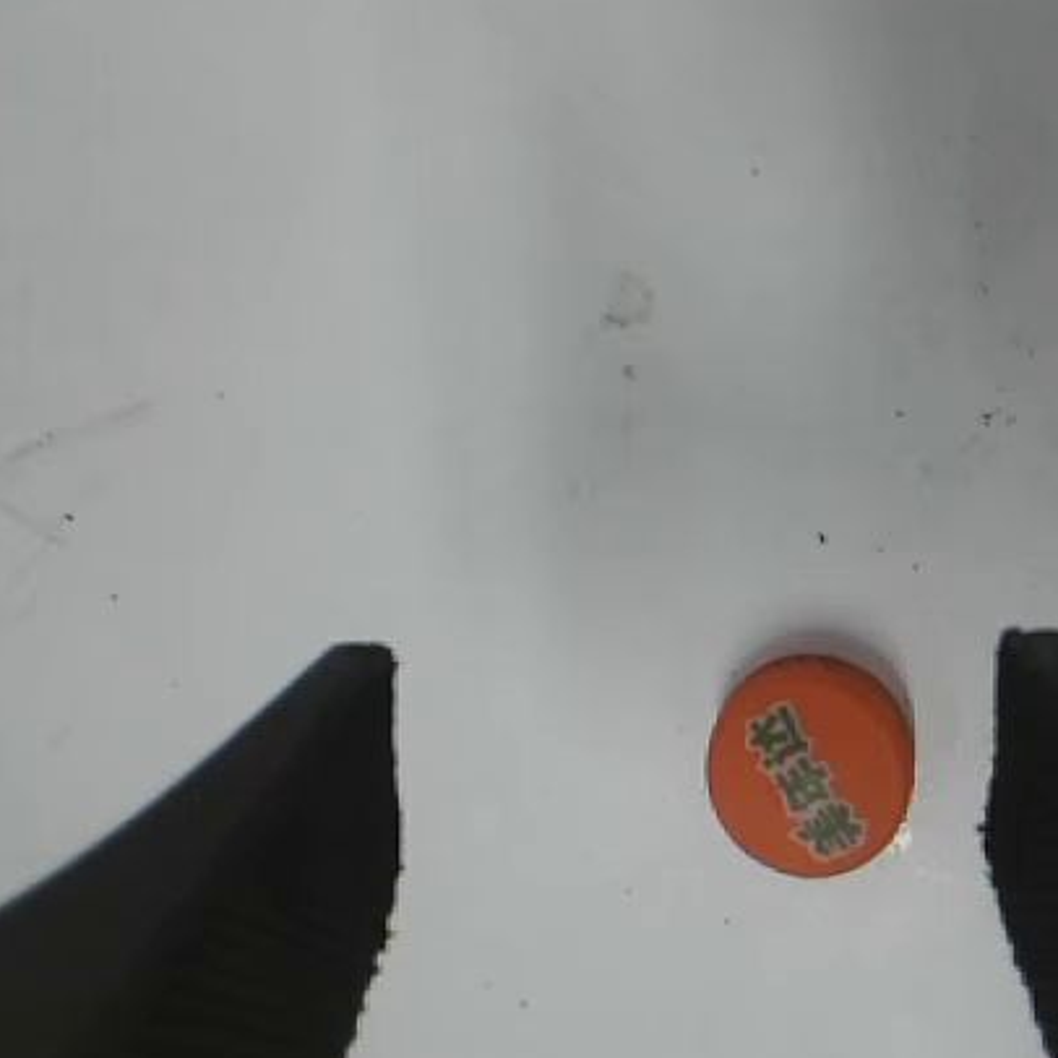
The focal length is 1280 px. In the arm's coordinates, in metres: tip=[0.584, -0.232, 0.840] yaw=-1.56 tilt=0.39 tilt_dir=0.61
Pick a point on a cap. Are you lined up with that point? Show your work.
Cap: at (809, 764)
Going straight down, the gripper lands at: (793, 585)
Offset right in the picture: about 0.003 m
Offset up in the picture: about -0.026 m
Picture right, in the arm's axes = (cos(yaw), sin(yaw)) = (cos(-1.56), sin(-1.56)) = (0.011, -1.000)
Picture up, in the arm's axes = (-sin(yaw), cos(yaw)) = (1.000, 0.011)
Move = offset right * picture right + offset up * picture up = 0.003 * (0.011, -1.000) + (-0.026) * (1.000, 0.011) = (-0.026, -0.003) m
New position = tip + move = (0.584, -0.232) + (-0.026, -0.003) = (0.558, -0.235) m
Distance to move = sqrt((-0.026)^2 + (-0.003)^2) = 0.026 m
Lined up (within 0.02 m)? 0.026 >= 0.02, so no
